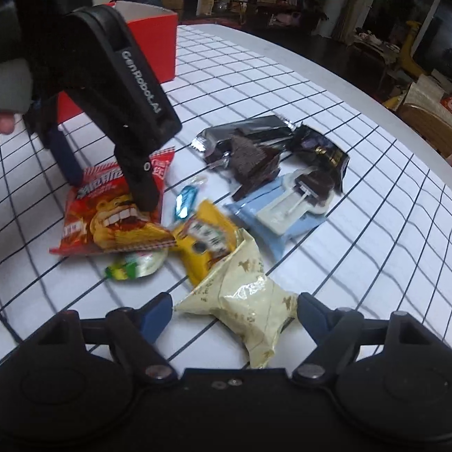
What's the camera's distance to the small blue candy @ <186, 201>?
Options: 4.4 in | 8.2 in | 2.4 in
8.2 in

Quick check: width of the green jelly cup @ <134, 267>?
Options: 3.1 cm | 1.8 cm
1.8 cm

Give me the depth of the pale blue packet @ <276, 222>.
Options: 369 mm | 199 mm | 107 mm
199 mm

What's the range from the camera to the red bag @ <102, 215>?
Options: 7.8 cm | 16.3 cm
16.3 cm

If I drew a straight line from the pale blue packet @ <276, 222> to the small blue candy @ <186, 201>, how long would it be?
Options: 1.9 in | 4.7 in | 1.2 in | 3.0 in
3.0 in

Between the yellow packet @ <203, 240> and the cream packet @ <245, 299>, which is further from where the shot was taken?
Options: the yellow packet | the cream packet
the yellow packet

